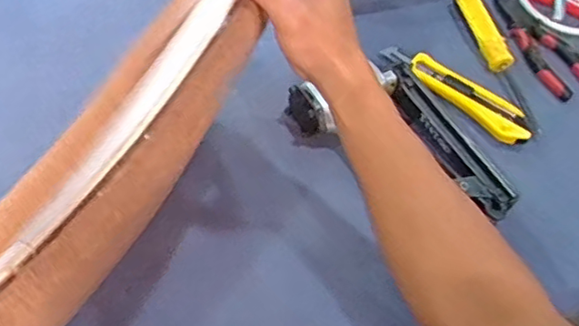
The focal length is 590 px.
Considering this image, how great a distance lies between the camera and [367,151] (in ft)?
1.39

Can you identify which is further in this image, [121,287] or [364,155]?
[121,287]

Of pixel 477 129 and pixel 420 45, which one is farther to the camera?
pixel 420 45

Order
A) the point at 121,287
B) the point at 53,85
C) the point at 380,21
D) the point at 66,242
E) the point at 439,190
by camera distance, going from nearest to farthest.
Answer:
the point at 66,242, the point at 439,190, the point at 121,287, the point at 53,85, the point at 380,21

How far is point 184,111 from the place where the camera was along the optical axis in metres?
0.35

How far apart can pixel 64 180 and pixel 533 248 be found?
16.62 inches

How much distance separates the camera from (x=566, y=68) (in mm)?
633

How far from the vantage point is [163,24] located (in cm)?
33.8

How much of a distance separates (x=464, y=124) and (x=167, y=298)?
0.33 meters

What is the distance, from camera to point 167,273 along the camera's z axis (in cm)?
48.6

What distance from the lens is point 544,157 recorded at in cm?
57.5

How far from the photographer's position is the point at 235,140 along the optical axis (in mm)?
562

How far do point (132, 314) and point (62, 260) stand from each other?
0.19 metres

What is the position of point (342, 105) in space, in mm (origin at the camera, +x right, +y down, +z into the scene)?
(37, -41, 423)

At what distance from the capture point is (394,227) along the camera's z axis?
0.42 m

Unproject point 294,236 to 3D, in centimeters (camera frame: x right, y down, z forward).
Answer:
(0.4, 6.5, 51.8)

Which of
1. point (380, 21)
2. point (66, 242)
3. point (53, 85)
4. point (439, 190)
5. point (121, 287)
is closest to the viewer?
point (66, 242)

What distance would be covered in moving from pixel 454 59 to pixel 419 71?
6.8cm

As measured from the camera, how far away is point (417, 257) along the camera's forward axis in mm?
416

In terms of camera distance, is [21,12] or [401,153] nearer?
[401,153]

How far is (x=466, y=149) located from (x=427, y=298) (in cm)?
18.4

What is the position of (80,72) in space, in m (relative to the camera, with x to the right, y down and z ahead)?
(-0.210, -0.091, 0.579)

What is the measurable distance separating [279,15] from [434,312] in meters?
0.23
